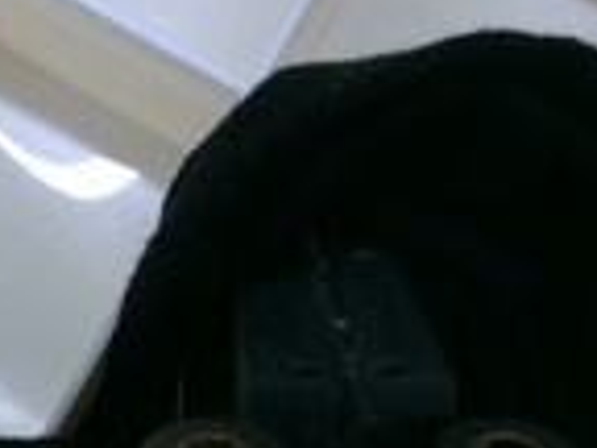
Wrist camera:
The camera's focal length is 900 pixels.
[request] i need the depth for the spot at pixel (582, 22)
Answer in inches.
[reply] 6.3
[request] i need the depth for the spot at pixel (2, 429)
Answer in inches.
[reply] 5.5
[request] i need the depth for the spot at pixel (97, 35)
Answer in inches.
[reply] 4.5
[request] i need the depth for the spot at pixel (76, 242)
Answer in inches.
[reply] 5.7
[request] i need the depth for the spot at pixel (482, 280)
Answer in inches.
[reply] 3.8
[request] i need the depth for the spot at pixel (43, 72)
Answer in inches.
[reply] 5.8
